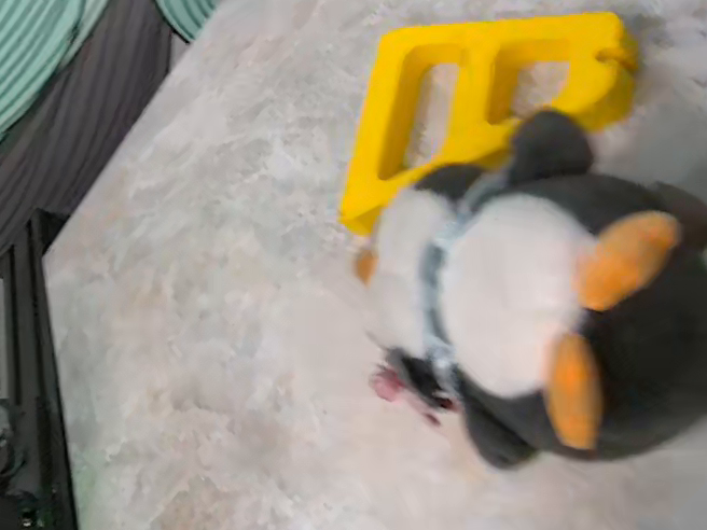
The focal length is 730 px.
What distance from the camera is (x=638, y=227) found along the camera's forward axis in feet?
0.590

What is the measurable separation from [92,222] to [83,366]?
11.9 centimetres

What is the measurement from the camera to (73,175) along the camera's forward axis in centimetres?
62.4

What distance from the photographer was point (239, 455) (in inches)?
13.20

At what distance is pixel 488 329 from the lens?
0.651 feet

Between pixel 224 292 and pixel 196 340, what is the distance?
30 mm

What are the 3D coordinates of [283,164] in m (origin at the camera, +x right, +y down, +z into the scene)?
(-0.038, -0.051, 0.392)

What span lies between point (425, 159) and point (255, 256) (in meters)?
0.106

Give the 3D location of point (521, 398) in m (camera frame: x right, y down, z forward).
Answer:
(0.043, 0.032, 0.192)

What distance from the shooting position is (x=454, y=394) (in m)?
0.219

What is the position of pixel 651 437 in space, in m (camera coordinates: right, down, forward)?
(0.076, 0.041, 0.191)

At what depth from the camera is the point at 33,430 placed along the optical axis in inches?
18.17

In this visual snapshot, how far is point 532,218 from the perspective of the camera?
0.194 metres

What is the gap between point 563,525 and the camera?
0.227 metres

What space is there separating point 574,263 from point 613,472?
0.075 m

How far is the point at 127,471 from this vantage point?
389 millimetres
